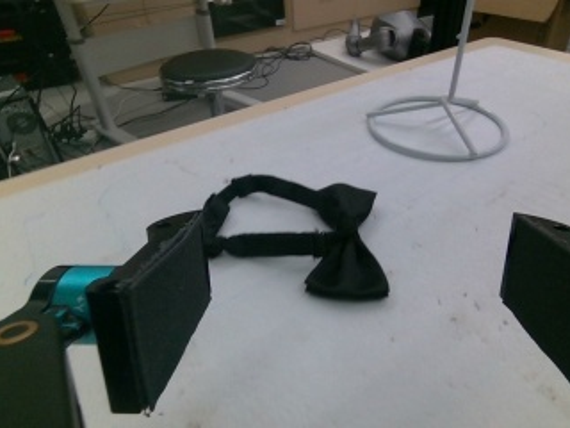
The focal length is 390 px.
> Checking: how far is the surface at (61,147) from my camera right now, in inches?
The distance between the lens and the surface at (61,147) is 66.9 inches.
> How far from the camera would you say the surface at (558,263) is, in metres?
Seen from the camera, the surface at (558,263) lies at a depth of 0.076 metres.
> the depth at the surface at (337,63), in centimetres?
The distance from the camera to the surface at (337,63) is 245.2 centimetres.
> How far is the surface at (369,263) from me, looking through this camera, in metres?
The surface at (369,263) appears at a camera distance of 0.232 metres.
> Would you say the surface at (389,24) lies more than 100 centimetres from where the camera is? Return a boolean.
true
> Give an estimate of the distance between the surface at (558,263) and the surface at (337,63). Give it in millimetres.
The straight-line distance between the surface at (558,263) and the surface at (337,63) is 2583 millimetres.
